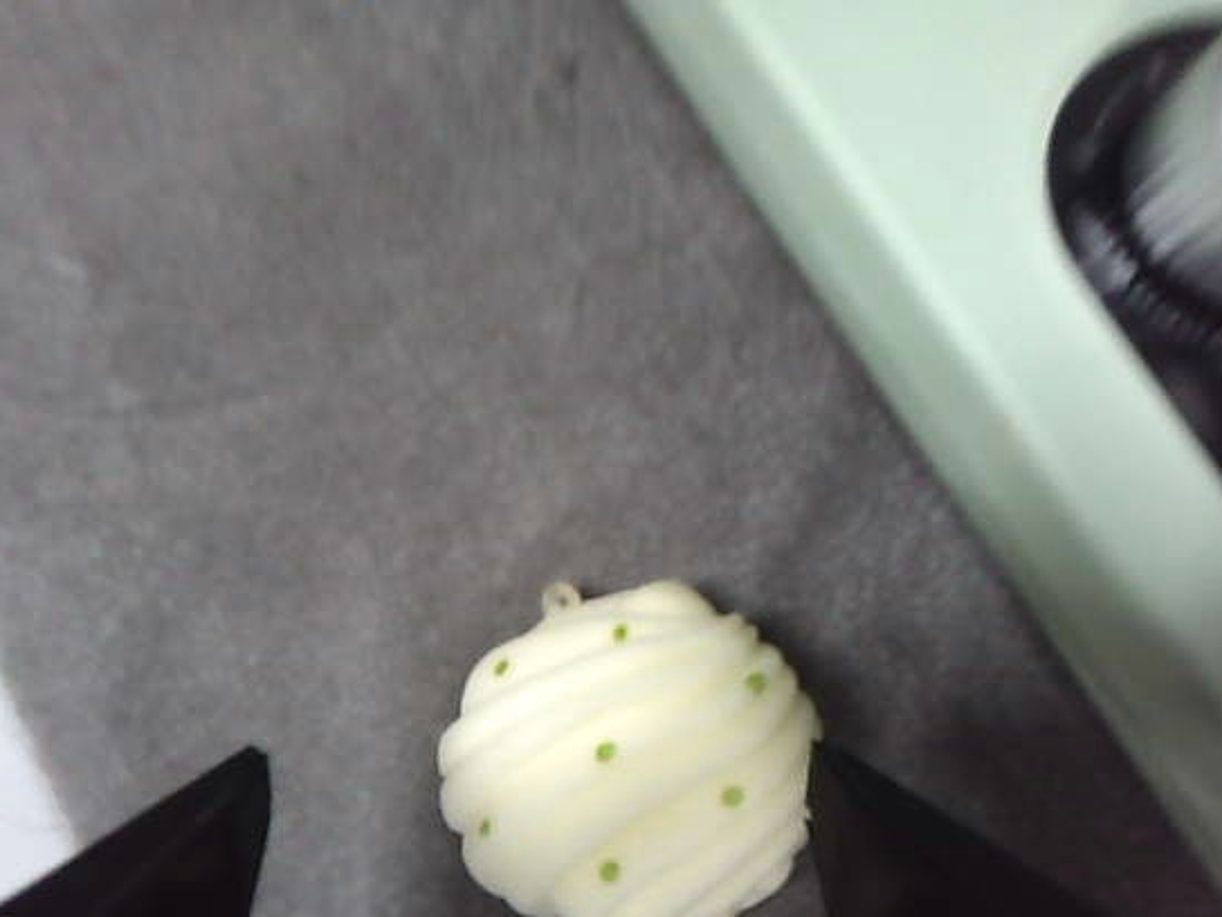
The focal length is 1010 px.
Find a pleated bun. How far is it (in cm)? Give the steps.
Pixel: (630, 763)
Edge pixels: (469, 676), (796, 855)
Size in pixels = sqrt((796 - 469)**2 + (855 - 676)**2) = 373 px
Physical size ~ 5.4 cm
Depth = focal length * physical size / size in pixels = 1010 * 5.4 / 373 = 14.6 cm
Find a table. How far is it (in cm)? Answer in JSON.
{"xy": [250, 340], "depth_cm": 18.1}
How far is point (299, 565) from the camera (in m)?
0.174
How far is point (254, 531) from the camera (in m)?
0.176
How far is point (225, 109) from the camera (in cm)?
18.9
